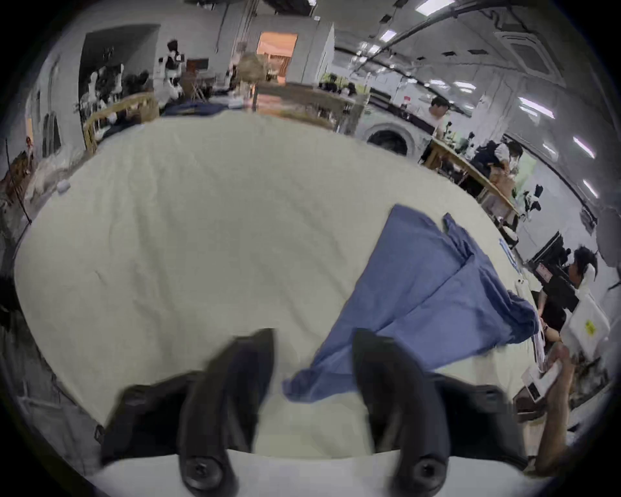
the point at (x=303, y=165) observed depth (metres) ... 0.417
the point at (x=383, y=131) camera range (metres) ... 1.123
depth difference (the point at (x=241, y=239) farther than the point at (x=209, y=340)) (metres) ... 0.085
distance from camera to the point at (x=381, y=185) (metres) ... 0.474
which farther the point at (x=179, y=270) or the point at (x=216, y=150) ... point at (x=216, y=150)
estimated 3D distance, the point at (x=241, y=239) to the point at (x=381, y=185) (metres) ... 0.412
